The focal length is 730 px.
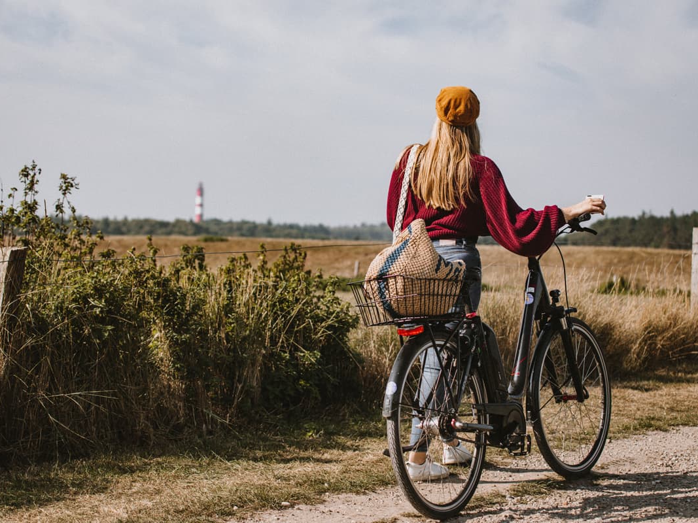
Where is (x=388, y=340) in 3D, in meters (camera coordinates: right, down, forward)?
(0.37, 0.74, 6.79)

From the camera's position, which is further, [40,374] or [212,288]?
[212,288]

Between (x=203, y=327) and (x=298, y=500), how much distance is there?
1858 mm

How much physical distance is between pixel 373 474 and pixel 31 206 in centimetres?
358

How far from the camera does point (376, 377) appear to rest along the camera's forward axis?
630cm

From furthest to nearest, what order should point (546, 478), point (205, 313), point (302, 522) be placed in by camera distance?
point (205, 313)
point (546, 478)
point (302, 522)

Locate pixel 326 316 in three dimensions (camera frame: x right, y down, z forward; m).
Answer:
(-0.19, 0.45, 6.06)

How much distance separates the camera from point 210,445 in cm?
492

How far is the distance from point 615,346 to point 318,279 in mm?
3651

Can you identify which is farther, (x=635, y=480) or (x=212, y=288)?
(x=212, y=288)

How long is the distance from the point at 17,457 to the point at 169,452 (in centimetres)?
90

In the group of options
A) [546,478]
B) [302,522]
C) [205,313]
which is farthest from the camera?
[205,313]

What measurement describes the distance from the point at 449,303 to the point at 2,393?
9.35 ft

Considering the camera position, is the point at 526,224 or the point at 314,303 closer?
the point at 526,224

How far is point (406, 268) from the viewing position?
3.37 meters

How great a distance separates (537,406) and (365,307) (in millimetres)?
1163

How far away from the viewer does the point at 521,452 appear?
389cm

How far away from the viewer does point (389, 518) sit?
12.0 feet

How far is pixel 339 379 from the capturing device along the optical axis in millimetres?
6126

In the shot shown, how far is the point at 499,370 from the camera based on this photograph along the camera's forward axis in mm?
3862

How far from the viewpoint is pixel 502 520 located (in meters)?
3.63

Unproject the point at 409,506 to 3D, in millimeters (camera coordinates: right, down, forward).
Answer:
(320, 1293, 3838)

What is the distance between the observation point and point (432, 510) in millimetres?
3470
